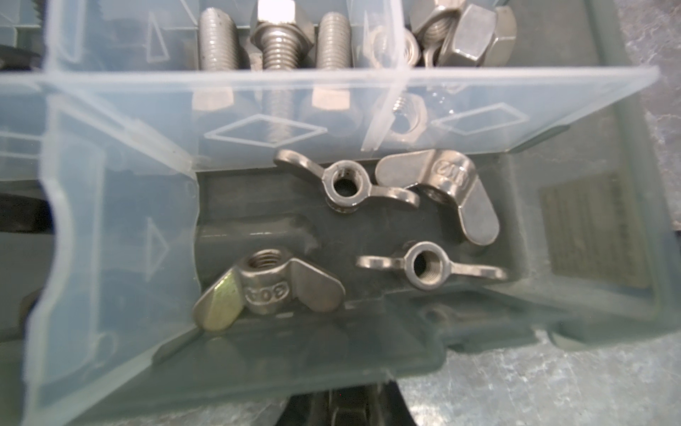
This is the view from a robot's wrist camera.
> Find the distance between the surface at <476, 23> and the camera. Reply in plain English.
The surface at <476, 23> is at a depth of 9.4 cm.
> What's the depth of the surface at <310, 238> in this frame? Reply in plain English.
The camera depth at the surface at <310, 238> is 10.1 cm.
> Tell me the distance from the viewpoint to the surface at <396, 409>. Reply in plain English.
From the lens, the surface at <396, 409> is about 6.0 cm away.
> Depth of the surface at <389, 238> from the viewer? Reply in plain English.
The surface at <389, 238> lies at roughly 10.5 cm from the camera.
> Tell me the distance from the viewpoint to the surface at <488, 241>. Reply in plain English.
The surface at <488, 241> lies at roughly 9.5 cm from the camera.
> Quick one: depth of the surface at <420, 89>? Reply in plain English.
From the lens, the surface at <420, 89> is about 6.5 cm away.
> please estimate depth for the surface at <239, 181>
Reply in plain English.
Measured from the camera, the surface at <239, 181> is 10.2 cm away.
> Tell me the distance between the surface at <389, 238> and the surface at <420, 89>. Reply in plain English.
Between the surface at <389, 238> and the surface at <420, 89>, the distance is 5.8 cm.
